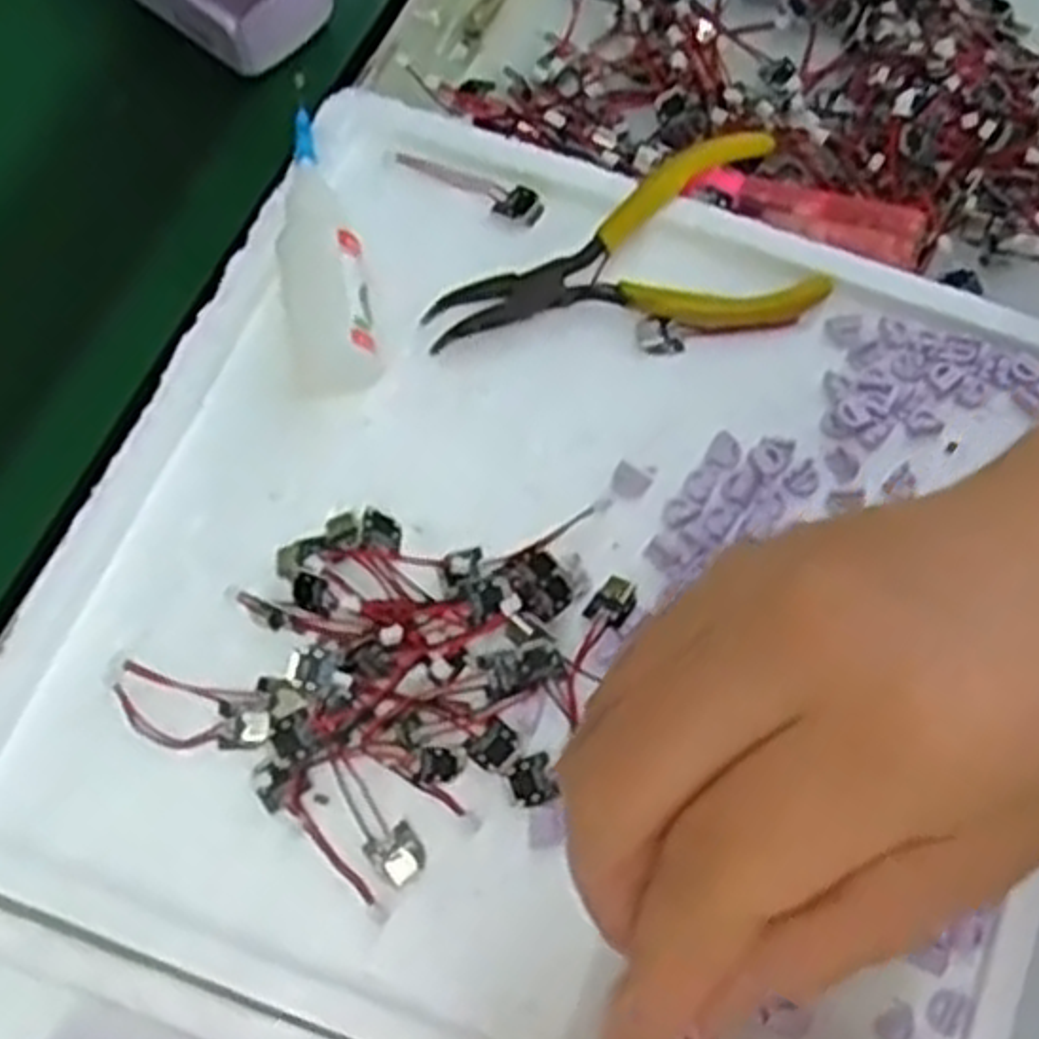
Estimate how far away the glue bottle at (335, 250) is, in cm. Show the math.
Edges: (298, 107), (350, 392)
Physical span across the line of sight ≈ 8.6 cm
Apparent span = √((350 - 298)² + (392 - 107)²) = 290 px
Focal length ≈ 1250 px
Depth = focal length × physical span / apparent span = 1250 × 8.6 / 290 = 37.1 cm
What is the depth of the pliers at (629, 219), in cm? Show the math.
Edges: (423, 322), (832, 284)
Physical span across the line of sight ≈ 12.3 cm
Apparent span = √((832 - 423)² + (322 - 284)²) = 411 px
Depth = focal length × physical span / apparent span = 1250 × 12.3 / 411 = 37.4 cm
